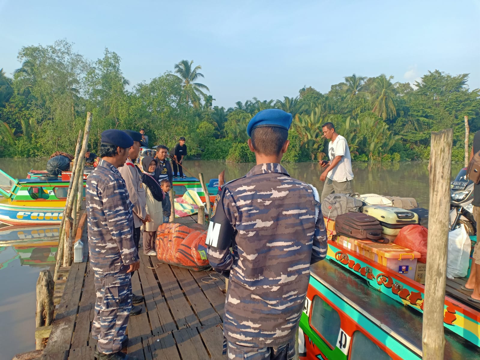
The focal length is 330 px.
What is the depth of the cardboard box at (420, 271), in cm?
351.2
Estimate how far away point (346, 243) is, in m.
4.016
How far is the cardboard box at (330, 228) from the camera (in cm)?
459.0
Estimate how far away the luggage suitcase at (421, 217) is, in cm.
466.8
